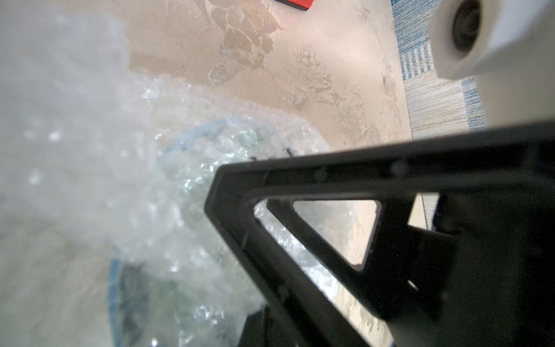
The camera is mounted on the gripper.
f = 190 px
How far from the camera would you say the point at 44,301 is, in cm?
About 9.0 centimetres.
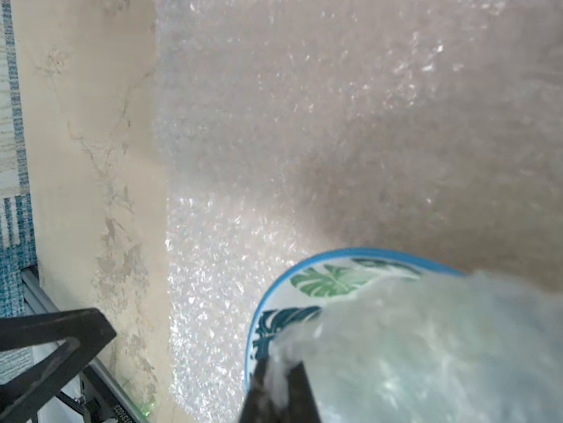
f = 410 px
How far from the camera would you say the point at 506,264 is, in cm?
About 14.6 centimetres.
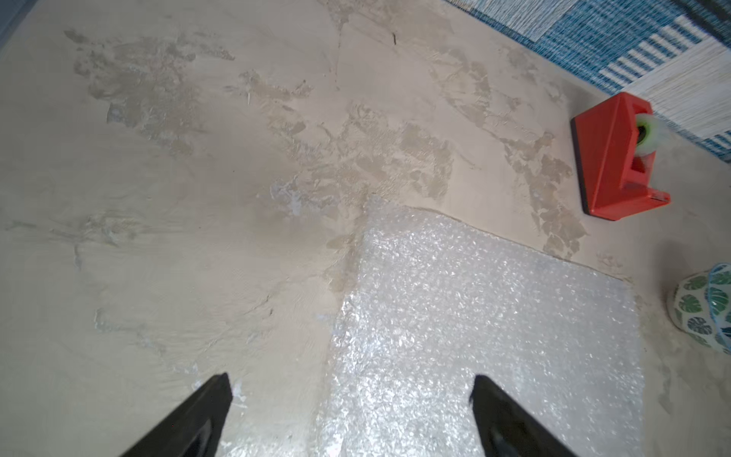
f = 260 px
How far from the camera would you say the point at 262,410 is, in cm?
About 20.8 centimetres.
